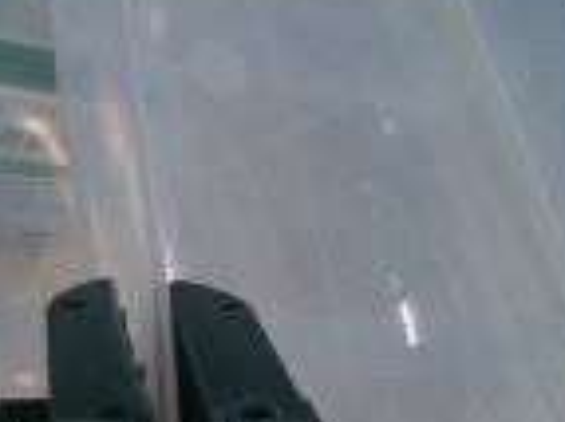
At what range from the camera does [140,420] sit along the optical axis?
7.9 cm

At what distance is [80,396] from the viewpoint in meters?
0.08

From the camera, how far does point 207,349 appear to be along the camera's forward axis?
91 millimetres

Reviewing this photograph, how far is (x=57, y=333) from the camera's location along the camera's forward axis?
0.306 ft

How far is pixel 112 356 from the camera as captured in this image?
89mm

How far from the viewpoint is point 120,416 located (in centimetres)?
7.9
